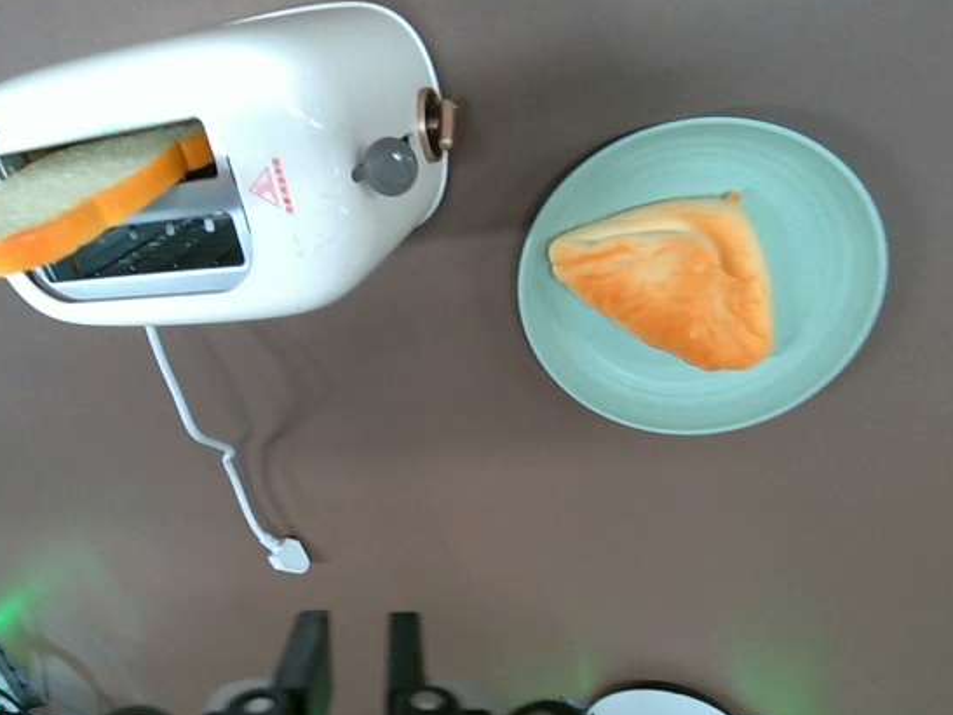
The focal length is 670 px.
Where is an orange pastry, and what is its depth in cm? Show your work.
Location: (675, 279)
Opposite edges: (585, 302), (769, 275)
Size in pixels = √((769 - 585)² + (302 - 275)²) = 186 px
Actual size ≈ 10.3 cm
Distance = focal length × actual size / size in pixels = 670 × 10.3 / 186 = 37.1 cm
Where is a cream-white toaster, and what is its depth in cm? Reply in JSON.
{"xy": [215, 157], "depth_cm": 29.5}
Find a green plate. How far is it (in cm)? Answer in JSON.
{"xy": [624, 356], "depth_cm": 44.5}
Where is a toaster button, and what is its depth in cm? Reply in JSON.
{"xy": [384, 166], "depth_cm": 28.1}
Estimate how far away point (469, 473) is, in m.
0.55
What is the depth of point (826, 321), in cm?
39.0
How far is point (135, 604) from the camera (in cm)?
81.5
